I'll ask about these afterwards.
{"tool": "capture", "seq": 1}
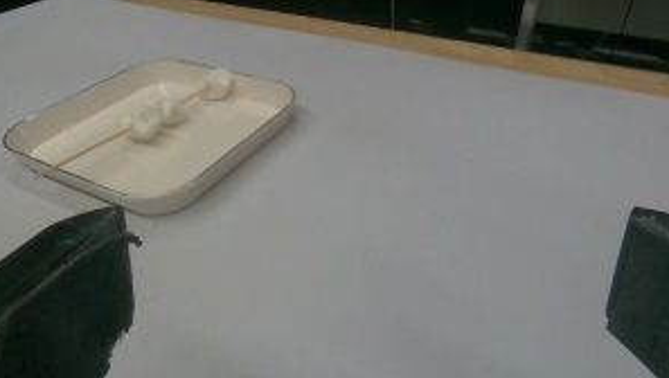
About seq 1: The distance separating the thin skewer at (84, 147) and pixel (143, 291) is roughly 148mm.
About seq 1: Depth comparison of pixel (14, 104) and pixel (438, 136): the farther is pixel (14, 104).
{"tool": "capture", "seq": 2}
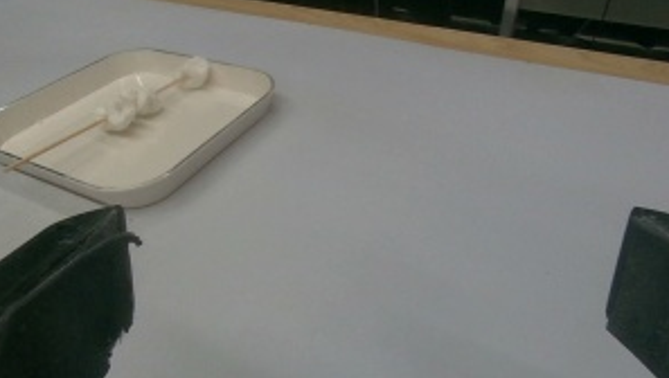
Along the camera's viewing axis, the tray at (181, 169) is 258mm out.
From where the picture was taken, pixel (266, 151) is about 298mm away.
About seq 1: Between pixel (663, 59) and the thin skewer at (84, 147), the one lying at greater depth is pixel (663, 59).
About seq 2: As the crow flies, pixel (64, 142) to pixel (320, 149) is 166mm.
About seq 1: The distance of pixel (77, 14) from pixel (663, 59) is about 1863mm.
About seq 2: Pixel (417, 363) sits 183mm from the camera.
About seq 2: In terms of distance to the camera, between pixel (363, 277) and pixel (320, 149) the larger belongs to pixel (320, 149).
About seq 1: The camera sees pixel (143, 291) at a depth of 221mm.
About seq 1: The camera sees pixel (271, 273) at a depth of 228mm.
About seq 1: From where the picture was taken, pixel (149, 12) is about 561mm away.
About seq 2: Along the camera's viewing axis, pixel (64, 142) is 309mm out.
